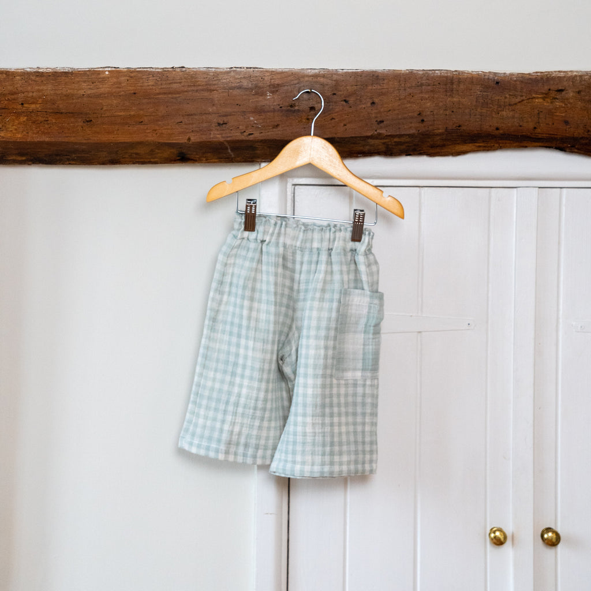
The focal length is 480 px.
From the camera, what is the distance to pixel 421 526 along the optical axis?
1186 mm

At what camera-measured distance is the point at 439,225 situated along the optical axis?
3.94 feet

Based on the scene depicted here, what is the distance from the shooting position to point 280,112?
3.65 feet

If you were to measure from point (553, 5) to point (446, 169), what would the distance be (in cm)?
48

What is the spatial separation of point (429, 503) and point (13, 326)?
112 cm

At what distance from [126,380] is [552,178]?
1168 mm

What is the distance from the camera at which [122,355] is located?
46.8 inches

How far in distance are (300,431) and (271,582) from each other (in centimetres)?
42

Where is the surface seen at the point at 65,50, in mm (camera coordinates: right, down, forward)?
(-555, -592, 1151)

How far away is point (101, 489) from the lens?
1176 millimetres

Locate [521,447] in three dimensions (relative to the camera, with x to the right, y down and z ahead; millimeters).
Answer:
(558, 375, 1177)

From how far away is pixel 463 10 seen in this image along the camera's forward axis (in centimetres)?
116

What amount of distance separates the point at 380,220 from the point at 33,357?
93 cm

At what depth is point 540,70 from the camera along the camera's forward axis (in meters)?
1.16

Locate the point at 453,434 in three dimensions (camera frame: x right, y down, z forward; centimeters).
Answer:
(40, 35, 119)

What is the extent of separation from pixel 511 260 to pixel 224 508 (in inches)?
37.3

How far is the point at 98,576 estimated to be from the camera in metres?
1.17

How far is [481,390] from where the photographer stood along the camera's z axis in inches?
47.2
